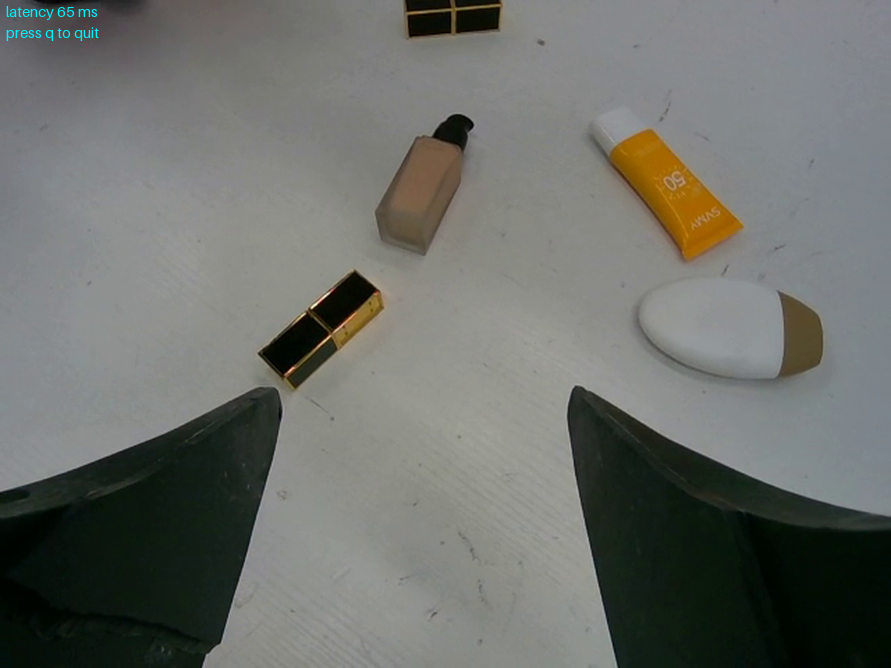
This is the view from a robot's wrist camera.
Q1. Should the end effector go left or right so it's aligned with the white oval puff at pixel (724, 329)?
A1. right

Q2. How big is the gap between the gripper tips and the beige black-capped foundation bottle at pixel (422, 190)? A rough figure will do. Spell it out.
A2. twenty-one centimetres

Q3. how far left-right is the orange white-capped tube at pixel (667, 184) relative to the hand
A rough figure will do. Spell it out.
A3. right by fifteen centimetres

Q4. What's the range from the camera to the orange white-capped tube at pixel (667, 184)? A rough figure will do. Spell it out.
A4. thirty-five centimetres

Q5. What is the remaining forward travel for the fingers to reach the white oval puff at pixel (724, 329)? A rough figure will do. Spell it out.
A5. twelve centimetres

